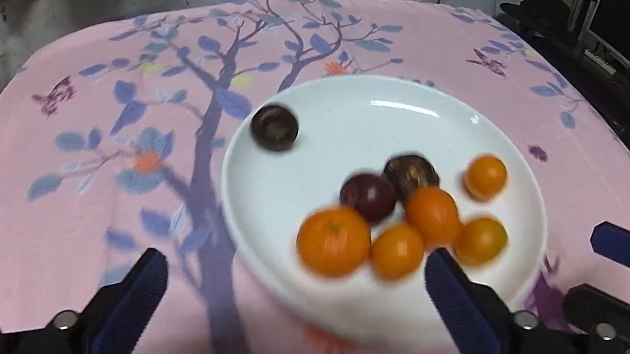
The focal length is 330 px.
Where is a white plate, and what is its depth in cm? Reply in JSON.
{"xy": [406, 111], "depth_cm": 30.8}
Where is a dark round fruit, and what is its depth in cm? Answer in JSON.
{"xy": [275, 127], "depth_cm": 25.5}
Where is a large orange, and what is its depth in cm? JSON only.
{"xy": [333, 241], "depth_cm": 18.1}
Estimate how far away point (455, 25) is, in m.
0.51
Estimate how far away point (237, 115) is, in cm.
30.8
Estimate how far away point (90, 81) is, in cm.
34.2
